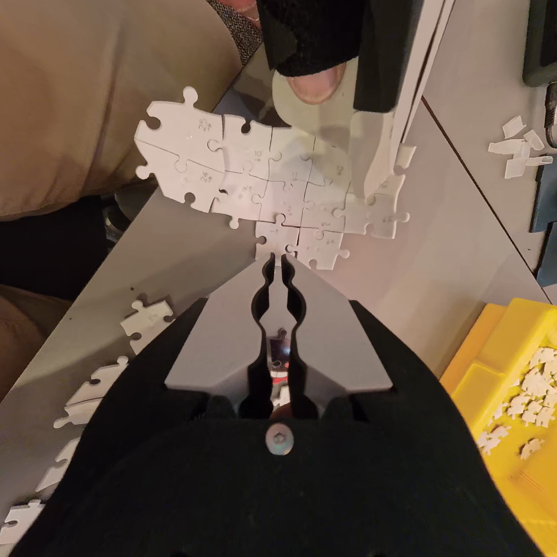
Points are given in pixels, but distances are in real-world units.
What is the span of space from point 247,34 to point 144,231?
34.41 inches

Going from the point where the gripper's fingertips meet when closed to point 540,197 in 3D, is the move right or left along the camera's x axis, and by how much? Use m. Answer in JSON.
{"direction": "right", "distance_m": 0.258}

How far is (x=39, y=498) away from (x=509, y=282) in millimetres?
423

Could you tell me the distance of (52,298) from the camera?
260 millimetres

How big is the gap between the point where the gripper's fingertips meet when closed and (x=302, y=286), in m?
0.054

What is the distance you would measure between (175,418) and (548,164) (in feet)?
1.127

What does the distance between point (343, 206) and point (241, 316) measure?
0.099 meters

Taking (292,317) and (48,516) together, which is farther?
(292,317)

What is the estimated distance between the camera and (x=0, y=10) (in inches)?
5.32

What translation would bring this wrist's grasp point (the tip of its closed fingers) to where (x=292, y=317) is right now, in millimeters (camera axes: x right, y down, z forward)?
(10, 44, 24)

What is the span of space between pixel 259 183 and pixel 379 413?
127 millimetres

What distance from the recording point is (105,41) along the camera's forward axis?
157 millimetres

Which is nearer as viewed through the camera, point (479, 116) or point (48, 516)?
point (48, 516)

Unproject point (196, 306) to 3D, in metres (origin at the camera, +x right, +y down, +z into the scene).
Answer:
(-0.032, 0.011, 0.090)

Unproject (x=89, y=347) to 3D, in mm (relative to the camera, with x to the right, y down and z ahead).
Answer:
(-114, 42, 141)

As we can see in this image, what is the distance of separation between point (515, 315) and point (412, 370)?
0.200 m

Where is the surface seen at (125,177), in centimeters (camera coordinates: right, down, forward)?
(-14.6, -9.6, 22.2)

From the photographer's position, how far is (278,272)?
0.163 metres

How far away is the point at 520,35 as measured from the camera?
184mm

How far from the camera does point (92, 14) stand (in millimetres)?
152

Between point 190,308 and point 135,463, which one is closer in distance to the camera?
point 135,463

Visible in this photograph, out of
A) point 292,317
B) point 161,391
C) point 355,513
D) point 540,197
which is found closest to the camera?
point 355,513

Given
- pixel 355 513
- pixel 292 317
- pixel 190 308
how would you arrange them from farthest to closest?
pixel 292 317
pixel 190 308
pixel 355 513

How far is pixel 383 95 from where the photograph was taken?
3.04 inches

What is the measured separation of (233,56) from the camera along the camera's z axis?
21.1 cm

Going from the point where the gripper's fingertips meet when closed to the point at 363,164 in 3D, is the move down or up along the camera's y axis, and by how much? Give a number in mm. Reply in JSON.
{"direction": "up", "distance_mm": 37}

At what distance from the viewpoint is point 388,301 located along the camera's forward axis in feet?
0.652
